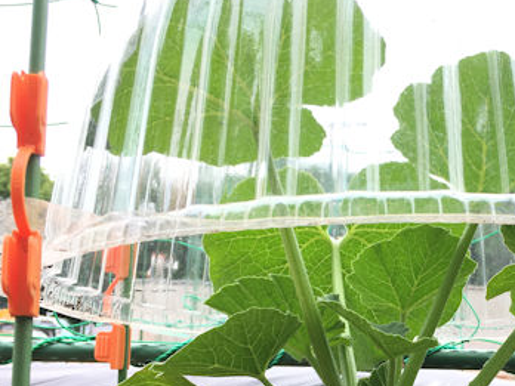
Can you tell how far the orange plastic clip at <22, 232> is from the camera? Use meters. It's roughly 0.594 meters from the lens.
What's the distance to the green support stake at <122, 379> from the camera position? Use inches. The green support stake at <122, 379> sits about 38.4 inches away.
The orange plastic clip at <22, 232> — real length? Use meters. close to 0.144 meters
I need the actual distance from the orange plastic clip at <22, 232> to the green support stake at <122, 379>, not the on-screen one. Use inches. It comes to 15.7 inches.
